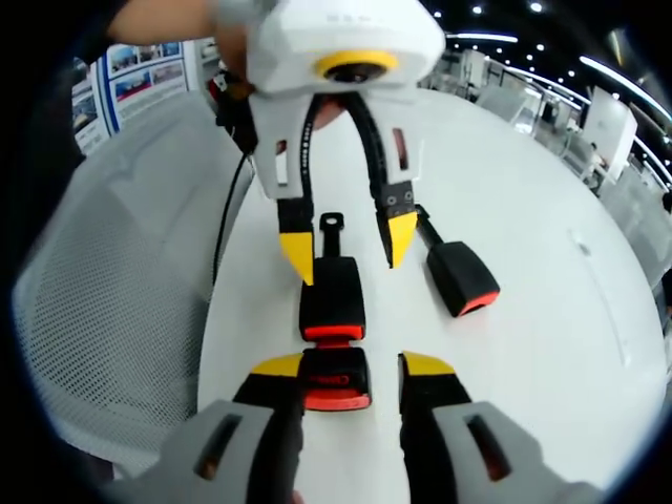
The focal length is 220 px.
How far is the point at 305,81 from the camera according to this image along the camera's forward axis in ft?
0.253

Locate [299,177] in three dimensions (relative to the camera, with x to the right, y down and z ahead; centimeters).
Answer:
(-2.5, -4.4, 11.9)

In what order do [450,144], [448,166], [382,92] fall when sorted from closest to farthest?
[382,92]
[448,166]
[450,144]

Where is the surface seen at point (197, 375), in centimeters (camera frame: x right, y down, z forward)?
(-14.2, 11.7, 15.9)

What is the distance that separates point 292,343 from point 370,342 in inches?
2.50

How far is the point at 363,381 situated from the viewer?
0.124 metres

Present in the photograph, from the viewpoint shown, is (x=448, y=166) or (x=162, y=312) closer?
(x=162, y=312)

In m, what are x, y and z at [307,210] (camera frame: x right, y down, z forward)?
(-0.022, -0.027, 0.130)

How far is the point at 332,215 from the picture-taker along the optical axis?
258 millimetres

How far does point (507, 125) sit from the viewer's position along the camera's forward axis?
2.607 feet

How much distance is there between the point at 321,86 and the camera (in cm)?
8.4

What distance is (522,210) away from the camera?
0.948ft

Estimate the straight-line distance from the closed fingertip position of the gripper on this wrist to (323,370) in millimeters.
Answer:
20

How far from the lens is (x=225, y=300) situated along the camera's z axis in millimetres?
191

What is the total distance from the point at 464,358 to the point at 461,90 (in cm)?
582.4

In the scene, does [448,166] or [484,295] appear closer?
[484,295]

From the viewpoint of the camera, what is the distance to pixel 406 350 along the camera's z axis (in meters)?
0.164

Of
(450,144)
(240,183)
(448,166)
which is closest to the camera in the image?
(240,183)

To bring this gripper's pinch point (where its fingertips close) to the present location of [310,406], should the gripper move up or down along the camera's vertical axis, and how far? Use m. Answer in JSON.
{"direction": "down", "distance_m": 0.035}

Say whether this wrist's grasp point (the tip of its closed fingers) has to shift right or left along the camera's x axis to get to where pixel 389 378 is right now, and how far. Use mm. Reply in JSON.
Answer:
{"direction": "right", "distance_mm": 31}

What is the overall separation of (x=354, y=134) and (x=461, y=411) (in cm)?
51.1

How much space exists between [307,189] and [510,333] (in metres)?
0.224

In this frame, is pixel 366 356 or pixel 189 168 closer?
pixel 366 356

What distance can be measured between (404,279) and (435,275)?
0.100ft

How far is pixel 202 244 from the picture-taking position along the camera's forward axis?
22.6cm

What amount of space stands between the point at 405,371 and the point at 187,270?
228 millimetres

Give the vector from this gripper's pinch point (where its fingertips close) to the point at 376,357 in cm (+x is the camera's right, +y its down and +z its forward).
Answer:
(2.2, 1.9, 3.6)
